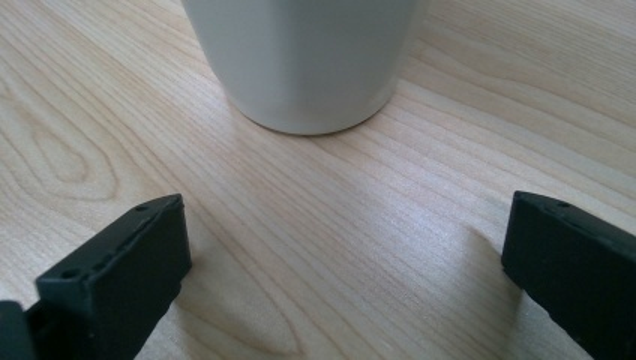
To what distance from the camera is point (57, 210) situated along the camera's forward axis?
0.10 metres

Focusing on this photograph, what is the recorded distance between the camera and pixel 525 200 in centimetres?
7.5

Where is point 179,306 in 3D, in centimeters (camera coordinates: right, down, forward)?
(-3.8, 3.5, 9.0)

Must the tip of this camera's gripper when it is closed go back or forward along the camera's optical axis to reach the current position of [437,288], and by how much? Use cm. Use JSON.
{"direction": "back", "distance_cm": 2.0}

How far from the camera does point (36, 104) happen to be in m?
0.12

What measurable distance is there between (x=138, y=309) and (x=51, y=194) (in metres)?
0.07

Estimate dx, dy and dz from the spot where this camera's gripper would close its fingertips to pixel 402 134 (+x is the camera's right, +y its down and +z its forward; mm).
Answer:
(21, -23, 3)

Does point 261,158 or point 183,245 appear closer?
point 183,245

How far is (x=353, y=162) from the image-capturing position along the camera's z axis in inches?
4.35

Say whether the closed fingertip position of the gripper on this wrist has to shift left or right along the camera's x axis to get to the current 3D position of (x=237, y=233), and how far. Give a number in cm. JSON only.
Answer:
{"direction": "left", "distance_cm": 3.3}

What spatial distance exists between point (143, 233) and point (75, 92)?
0.317 feet

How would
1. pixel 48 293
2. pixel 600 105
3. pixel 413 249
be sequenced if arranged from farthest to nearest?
pixel 600 105
pixel 413 249
pixel 48 293

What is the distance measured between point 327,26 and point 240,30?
0.02 meters

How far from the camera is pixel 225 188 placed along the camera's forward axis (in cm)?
10.6

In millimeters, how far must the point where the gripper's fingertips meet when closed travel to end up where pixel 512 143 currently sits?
63

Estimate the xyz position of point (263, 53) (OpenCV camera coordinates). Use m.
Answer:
(-0.013, -0.031, 0.080)

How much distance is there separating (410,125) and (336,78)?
0.04m

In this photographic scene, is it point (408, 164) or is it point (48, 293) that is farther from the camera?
point (408, 164)

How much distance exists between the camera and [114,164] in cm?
11.0

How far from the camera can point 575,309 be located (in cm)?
6.3

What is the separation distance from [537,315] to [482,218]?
30 millimetres

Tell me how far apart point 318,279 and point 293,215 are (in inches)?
0.83

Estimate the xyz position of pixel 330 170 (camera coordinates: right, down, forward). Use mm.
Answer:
(4, -3, 109)

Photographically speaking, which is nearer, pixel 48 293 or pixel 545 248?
pixel 48 293

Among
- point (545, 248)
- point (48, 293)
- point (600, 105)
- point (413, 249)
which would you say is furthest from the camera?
point (600, 105)

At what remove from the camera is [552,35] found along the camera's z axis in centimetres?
13.9

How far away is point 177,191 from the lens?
0.11 meters
